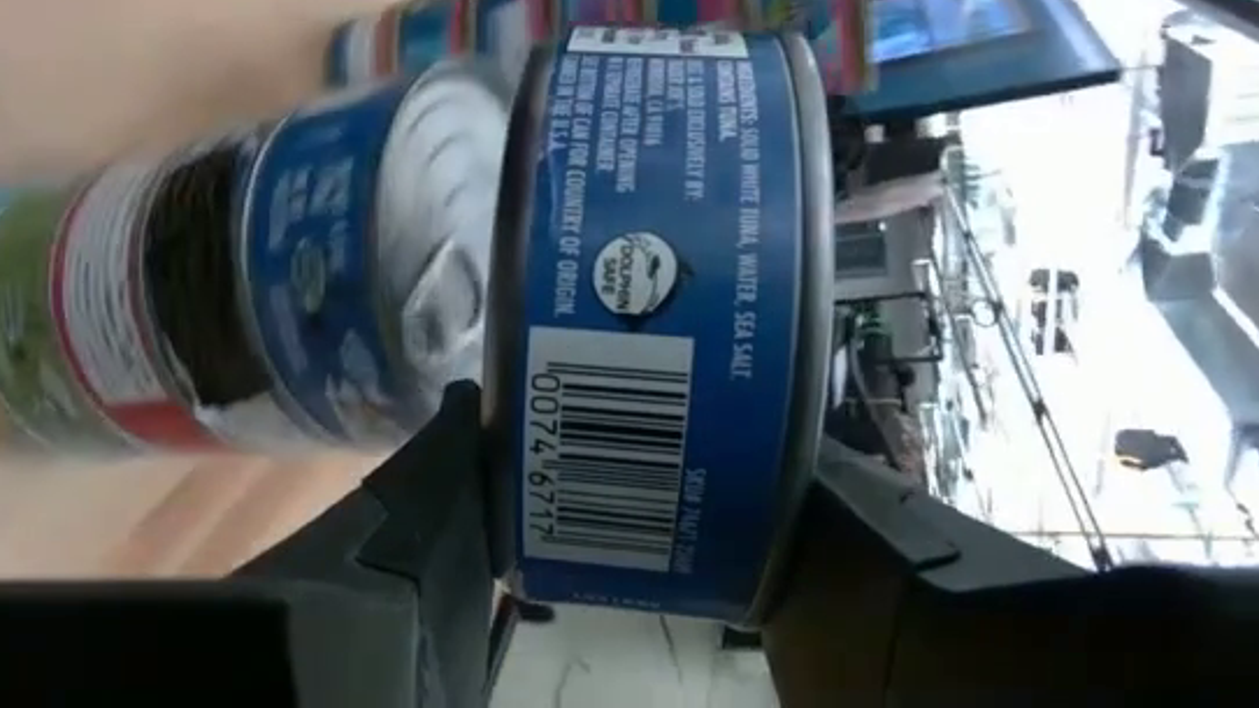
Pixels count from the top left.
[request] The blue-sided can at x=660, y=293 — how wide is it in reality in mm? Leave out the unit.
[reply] 34
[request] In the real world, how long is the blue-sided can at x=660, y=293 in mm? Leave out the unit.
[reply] 69
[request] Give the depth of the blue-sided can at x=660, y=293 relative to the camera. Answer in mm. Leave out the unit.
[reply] 76
